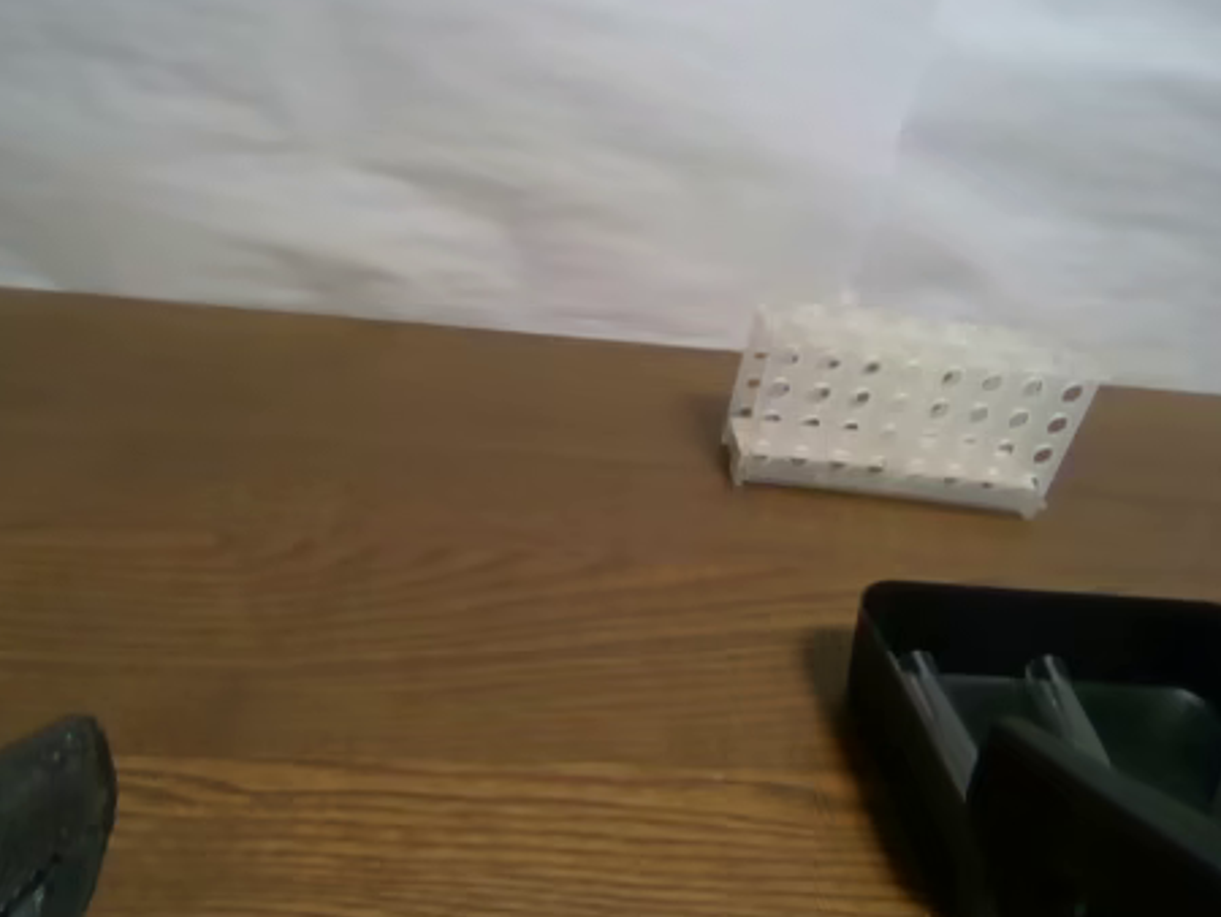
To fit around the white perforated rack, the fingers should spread 9.9 cm.
